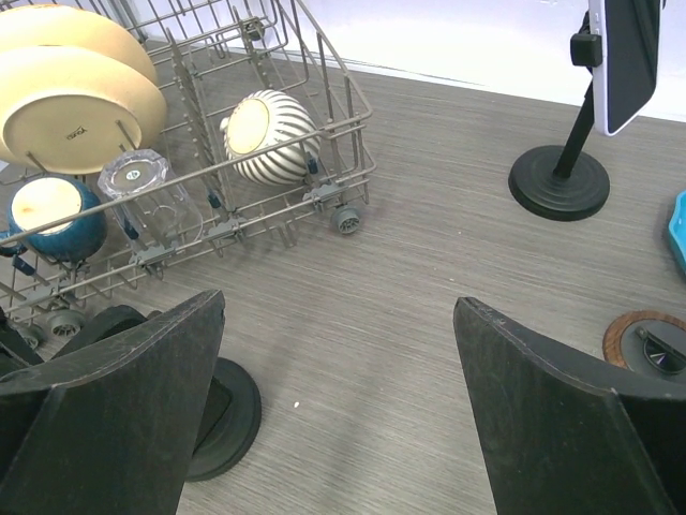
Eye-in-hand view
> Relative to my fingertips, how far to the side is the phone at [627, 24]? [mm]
227 to the right
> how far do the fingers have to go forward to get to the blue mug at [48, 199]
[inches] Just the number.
8.8
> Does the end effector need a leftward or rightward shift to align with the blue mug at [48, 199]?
left
